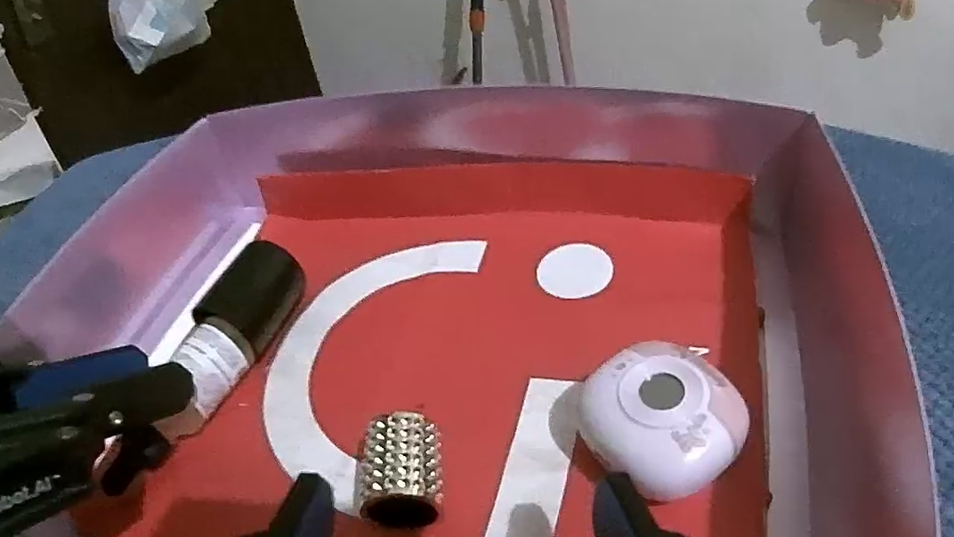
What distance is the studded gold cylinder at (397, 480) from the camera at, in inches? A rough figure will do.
6 inches from the camera.
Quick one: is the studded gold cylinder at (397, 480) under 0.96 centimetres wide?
No.
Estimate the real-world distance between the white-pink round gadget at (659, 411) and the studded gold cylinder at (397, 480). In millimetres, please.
Straight line: 76 millimetres.
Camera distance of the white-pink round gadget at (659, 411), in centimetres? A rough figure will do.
About 15 centimetres from the camera.
